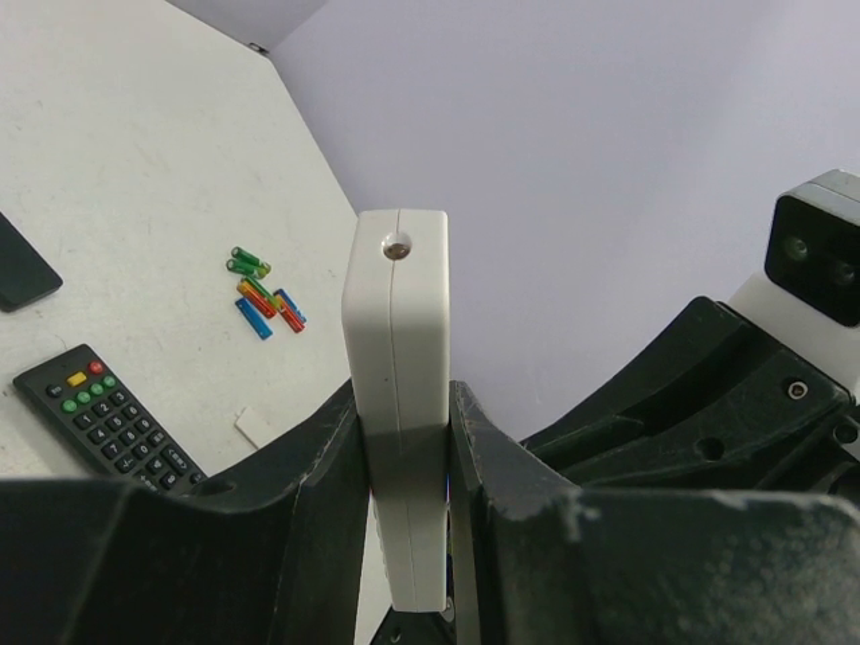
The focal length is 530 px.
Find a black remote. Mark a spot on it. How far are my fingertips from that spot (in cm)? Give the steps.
Where the fingertips would meet: pixel (409, 389), depth ≈ 14.9 cm
Black remote: pixel (82, 397), depth ≈ 29.1 cm
Ahead = object depth − fingertip depth = 29.1 − 14.9 = 14.2 cm
Right of the fingertips ≈ -18.7 cm
Down from the fingertips ≈ 2.1 cm
Total distance = √(ahead² + right² + down²) = √(14.2² + (-18.7)² + 2.1²) = 23.6 cm
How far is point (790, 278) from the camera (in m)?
0.19
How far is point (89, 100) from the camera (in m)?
0.44
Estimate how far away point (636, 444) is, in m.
0.18
